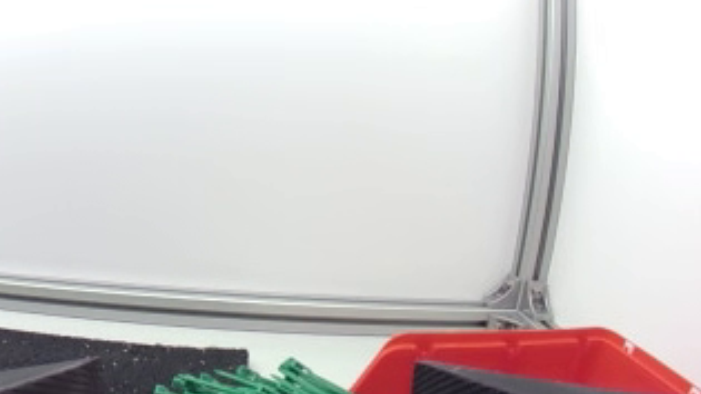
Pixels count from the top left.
Is the spot at column 544, row 261 set back farther from the camera than the spot at column 65, row 81? Yes or no?
Answer:
Yes.
If you measured straight from the spot at column 170, row 168 to the spot at column 544, row 261 with a ruler, what would you get?
Answer:
0.500 metres.
Give the depth of the spot at column 172, row 212 relative to the camera.
Answer:
0.596 metres.
From this vantage point, how far off is the spot at column 170, row 168?
Answer:
0.586 metres.
